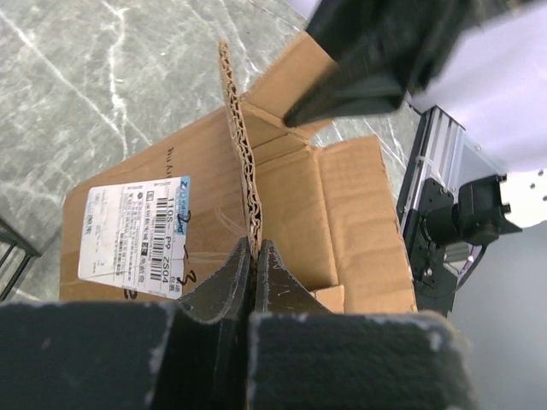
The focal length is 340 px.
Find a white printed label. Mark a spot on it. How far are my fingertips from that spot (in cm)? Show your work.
Where the fingertips would meet: at (259, 246), depth ≈ 14.9 cm
White printed label: at (135, 222), depth ≈ 21.4 cm
Ahead = object depth - fingertip depth = 21.4 - 14.9 = 6.5 cm
Right of the fingertips ≈ -8.2 cm
Down from the fingertips ≈ -0.8 cm
Distance = √(ahead² + right² + down²) = √(6.5² + (-8.2)² + (-0.8)²) = 10.5 cm
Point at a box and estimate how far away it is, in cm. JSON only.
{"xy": [320, 201], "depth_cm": 26.4}
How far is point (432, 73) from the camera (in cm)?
20.5
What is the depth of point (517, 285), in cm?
65.3
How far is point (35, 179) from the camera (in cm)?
34.7
